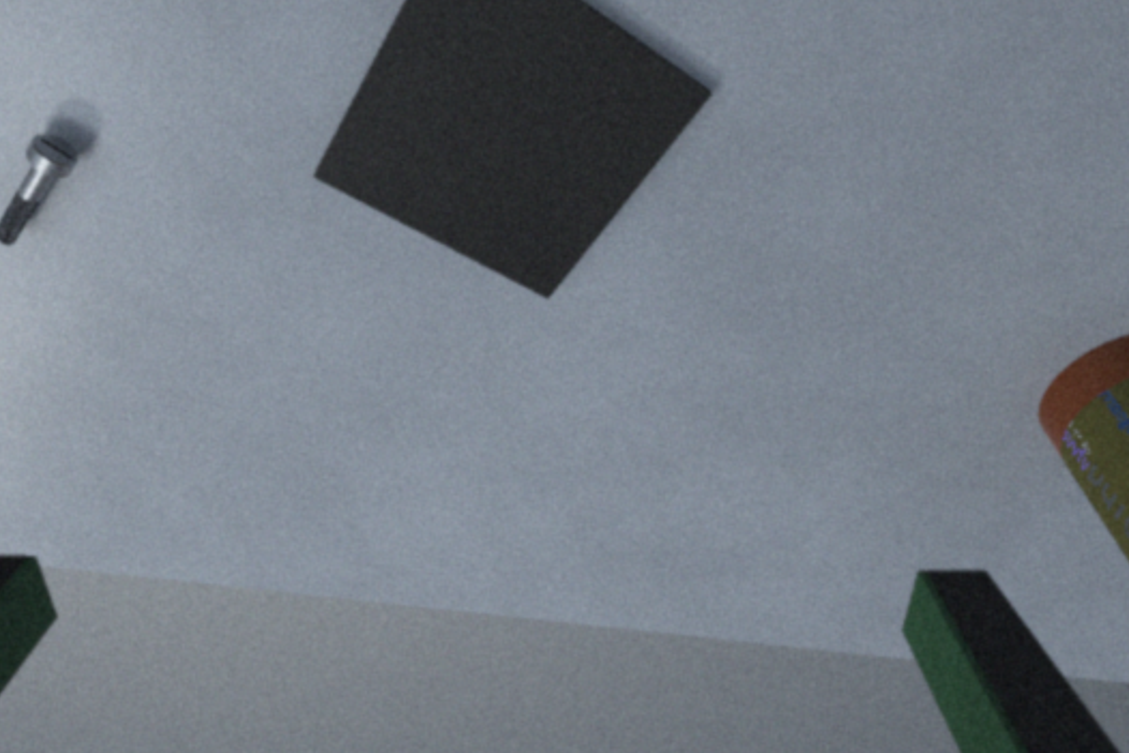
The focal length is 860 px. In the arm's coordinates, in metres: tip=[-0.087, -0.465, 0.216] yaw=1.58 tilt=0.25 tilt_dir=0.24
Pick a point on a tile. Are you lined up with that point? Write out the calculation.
Tile: at (505, 114)
Where the gripper would land: (489, 152)
Offset right in the picture ≈ 0.004 m
Offset up in the picture ≈ 0.009 m
Picture right, in the arm's axes = (cos(yaw), sin(yaw)) = (cos(1.58), sin(1.58)) = (-0.009, 1.000)
Picture up, in the arm's axes = (-sin(yaw), cos(yaw)) = (-1.000, -0.009)
Move = offset right * picture right + offset up * picture up = 0.004 * (-0.009, 1.000) + 0.009 * (-1.000, -0.009) = (-0.009, 0.004) m
New position = tip + move = (-0.087, -0.465) + (-0.009, 0.004) = (-0.096, -0.461) m
Distance to move = sqrt((-0.009)^2 + 0.004^2) = 0.010 m
Lined up (within 0.02 m)? 0.010 < 0.02, so yes
